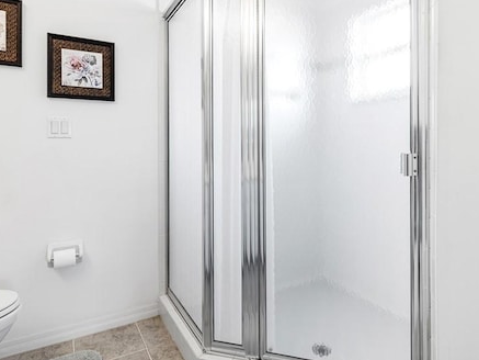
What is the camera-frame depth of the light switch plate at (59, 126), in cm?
186.9
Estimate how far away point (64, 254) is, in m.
1.865
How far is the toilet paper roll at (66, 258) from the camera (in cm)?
178.5
